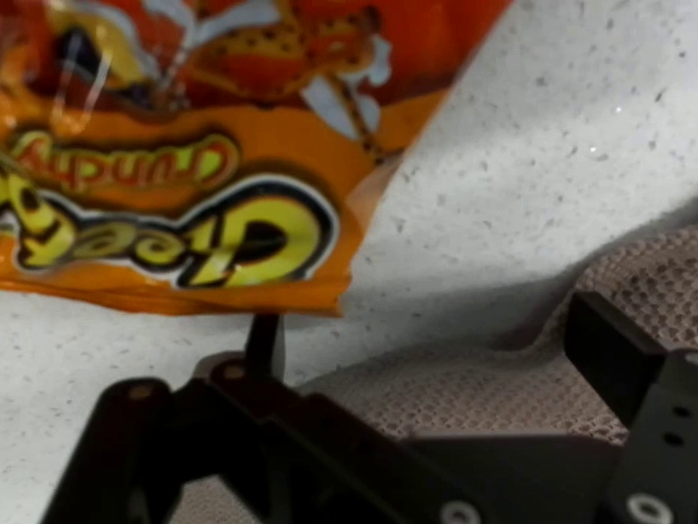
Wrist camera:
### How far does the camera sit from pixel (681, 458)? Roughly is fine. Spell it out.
Eight centimetres

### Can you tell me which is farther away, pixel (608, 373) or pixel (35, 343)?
Pixel (35, 343)

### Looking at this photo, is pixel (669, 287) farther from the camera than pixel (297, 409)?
Yep

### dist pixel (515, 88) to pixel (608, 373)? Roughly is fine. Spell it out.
Eight centimetres

